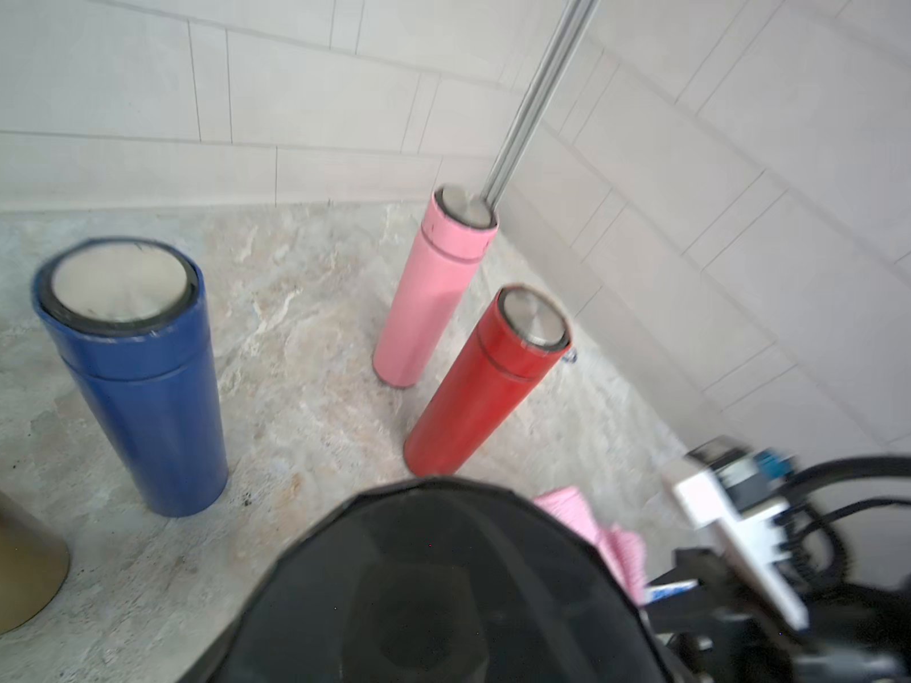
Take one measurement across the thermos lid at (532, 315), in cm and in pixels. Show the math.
Actual span ≈ 5.6 cm
Opposite edges: (505, 288), (563, 346)
Span in the image = √((563 − 505)² + (346 − 288)²) = 82 px
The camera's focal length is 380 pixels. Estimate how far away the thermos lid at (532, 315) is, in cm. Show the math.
Distance = focal length × actual span / span in the image = 380 × 5.6 / 82 = 26.0 cm
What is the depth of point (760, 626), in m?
0.203
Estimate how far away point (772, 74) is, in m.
0.475
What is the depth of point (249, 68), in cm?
45.6
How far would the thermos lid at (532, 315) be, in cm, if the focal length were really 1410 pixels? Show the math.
Distance = focal length × actual span / span in the image = 1410 × 5.6 / 82 = 96.3 cm
